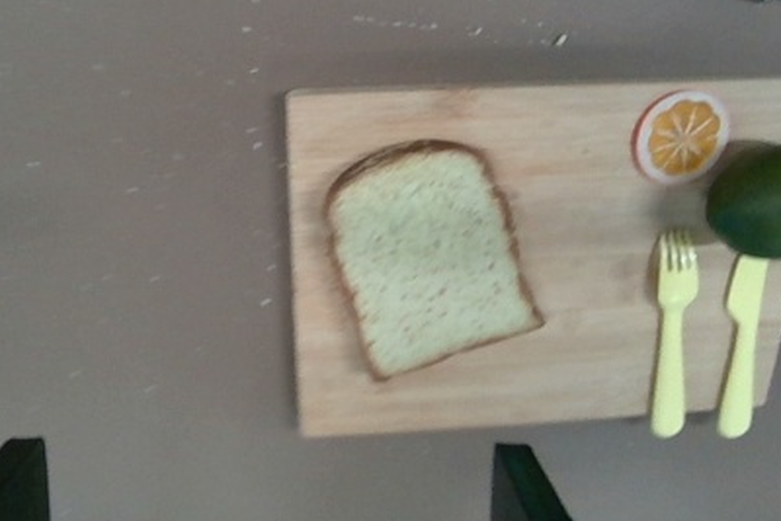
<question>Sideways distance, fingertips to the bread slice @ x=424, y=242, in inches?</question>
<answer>2.8 right</answer>
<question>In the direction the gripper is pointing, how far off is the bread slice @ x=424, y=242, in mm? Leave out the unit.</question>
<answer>280</answer>
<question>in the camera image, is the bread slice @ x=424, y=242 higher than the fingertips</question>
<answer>yes</answer>
